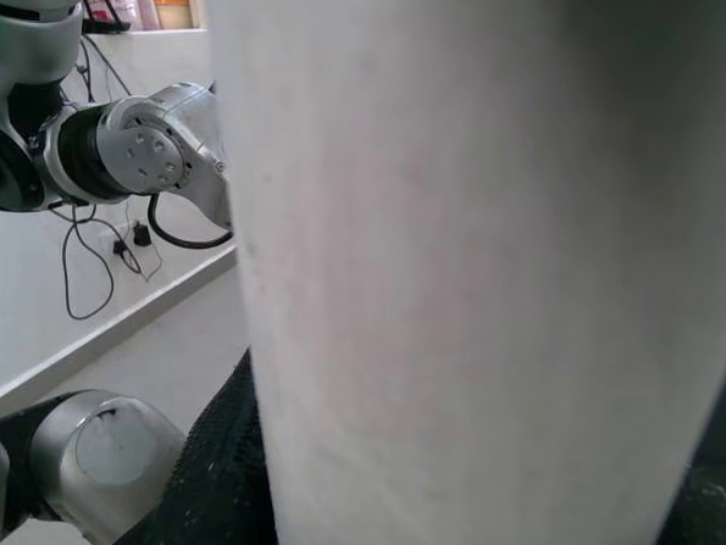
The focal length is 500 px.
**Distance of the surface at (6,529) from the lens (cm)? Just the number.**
29.8

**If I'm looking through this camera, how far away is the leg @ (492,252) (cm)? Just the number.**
4.7

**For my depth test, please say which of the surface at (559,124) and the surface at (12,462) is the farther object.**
surface at (12,462)

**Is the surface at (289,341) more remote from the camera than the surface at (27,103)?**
no

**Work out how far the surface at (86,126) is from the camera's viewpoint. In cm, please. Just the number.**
31.8

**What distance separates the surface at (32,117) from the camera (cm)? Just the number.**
32.8

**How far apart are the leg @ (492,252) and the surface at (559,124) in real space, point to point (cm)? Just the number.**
1.3

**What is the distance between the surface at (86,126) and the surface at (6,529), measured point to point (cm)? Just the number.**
24.8

